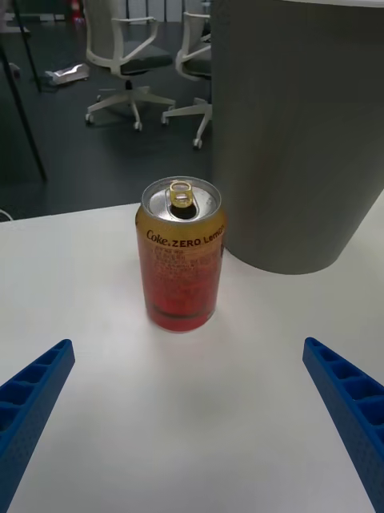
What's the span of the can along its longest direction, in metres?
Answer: It measures roughly 0.132 meters.
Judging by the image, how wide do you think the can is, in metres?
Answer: About 0.060 meters, judging by the image.
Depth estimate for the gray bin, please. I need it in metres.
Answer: Somewhere near 0.225 meters.
